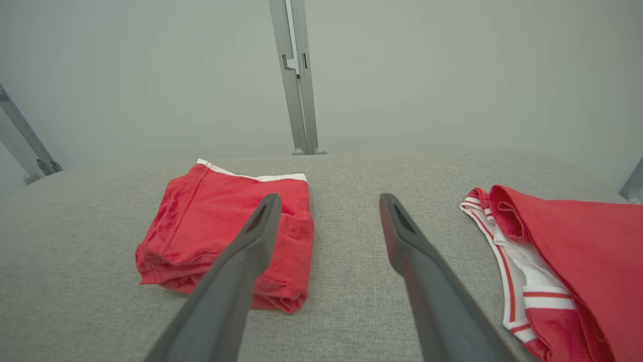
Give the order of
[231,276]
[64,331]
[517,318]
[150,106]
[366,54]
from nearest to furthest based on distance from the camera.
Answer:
[231,276]
[517,318]
[64,331]
[366,54]
[150,106]

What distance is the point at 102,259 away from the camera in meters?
0.271

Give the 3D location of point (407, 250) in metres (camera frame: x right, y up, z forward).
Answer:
(0.027, -0.022, 0.078)

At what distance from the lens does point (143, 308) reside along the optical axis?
220 mm

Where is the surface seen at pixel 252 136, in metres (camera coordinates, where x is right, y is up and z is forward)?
(-0.206, 0.134, 0.756)

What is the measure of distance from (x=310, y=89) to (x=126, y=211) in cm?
49.2

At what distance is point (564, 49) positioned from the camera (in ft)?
1.745

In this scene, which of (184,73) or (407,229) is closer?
(407,229)

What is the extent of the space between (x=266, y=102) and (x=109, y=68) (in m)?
0.467

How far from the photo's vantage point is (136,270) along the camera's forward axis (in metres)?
0.254

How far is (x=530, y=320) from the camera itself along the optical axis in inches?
6.82

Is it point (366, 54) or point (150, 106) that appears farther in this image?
point (150, 106)

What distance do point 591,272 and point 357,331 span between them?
18.6 cm

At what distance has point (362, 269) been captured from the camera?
0.234 metres

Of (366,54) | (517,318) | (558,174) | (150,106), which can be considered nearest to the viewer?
(517,318)

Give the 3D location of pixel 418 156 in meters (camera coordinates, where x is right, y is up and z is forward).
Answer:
(0.163, 0.040, 0.412)

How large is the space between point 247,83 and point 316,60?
0.196m

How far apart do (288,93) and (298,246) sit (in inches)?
21.45

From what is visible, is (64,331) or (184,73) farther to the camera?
(184,73)

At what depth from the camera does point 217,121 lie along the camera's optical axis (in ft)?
2.436

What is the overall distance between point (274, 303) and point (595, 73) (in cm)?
84.2

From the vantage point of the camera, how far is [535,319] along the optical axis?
172mm

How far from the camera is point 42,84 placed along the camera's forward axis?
741mm
